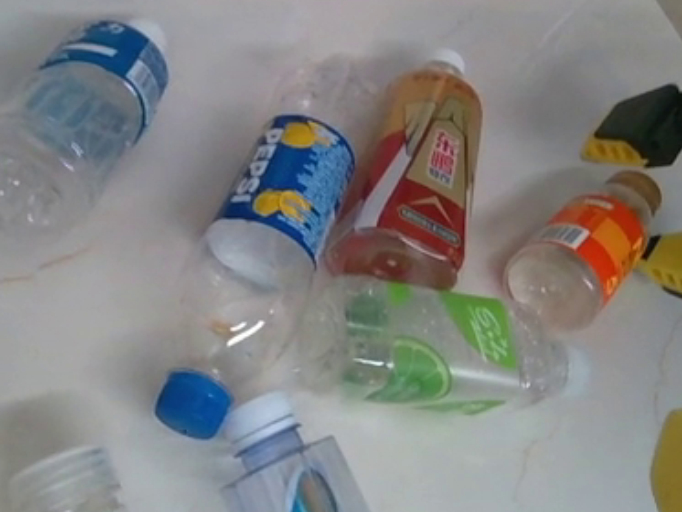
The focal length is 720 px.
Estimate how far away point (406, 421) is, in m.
0.386
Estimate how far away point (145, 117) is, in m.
0.362
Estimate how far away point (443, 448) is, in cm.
38.7
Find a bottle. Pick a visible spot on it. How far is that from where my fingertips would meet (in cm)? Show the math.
Where the fingertips would meet: at (294, 447), depth ~ 9.4 cm
Bottle: at (39, 163), depth ~ 30.3 cm
Forward = object depth - fingertip depth = 30.3 - 9.4 = 20.9 cm
Right of the fingertips ~ -10.4 cm
Down from the fingertips ~ -4.2 cm
Distance = sqrt(forward**2 + right**2 + down**2) = sqrt(20.9**2 + (-10.4)**2 + (-4.2)**2) = 23.7 cm
